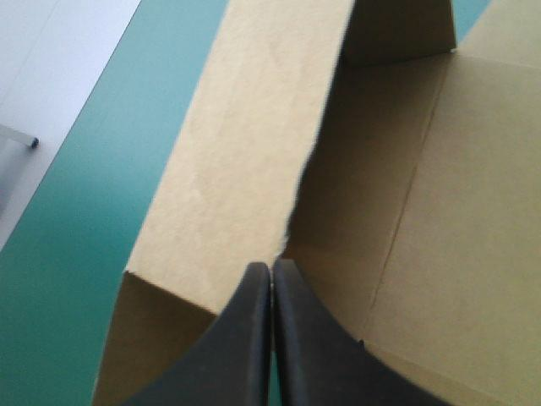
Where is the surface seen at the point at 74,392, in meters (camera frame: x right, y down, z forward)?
(-0.239, 0.262, 0.525)

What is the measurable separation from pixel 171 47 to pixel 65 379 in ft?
1.550

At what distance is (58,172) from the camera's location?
65.6cm

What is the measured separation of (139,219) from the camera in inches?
22.25

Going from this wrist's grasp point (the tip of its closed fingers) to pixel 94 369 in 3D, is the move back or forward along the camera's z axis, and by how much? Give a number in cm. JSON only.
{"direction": "forward", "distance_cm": 40.4}

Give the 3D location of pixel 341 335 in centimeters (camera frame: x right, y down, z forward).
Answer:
(1.4, 2.9, 7.9)

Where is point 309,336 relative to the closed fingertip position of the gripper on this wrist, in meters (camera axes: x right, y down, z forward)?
(0.006, -0.003, -0.042)

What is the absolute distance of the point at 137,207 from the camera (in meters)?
0.571

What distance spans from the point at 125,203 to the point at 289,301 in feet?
1.739

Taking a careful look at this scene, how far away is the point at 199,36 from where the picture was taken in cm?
60.3

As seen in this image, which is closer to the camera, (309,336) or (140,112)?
(309,336)

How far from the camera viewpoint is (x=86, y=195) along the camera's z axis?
0.618 m

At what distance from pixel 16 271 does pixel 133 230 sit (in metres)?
0.223

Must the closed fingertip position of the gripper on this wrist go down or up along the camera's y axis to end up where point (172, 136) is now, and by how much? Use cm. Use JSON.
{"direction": "up", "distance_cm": 9.4}

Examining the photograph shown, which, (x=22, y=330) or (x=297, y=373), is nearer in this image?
(x=297, y=373)

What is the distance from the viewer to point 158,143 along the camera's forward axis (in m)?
0.585

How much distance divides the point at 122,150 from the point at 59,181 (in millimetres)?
125

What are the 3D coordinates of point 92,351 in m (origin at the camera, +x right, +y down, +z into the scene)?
(-0.220, 0.214, 0.533)

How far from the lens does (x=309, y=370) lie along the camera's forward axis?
67mm

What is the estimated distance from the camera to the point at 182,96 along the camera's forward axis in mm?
588

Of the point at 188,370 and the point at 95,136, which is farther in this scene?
the point at 95,136

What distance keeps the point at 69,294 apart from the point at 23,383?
0.426 feet

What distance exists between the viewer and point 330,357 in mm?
71

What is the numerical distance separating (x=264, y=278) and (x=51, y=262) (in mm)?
602

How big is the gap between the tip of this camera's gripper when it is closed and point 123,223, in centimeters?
49.6
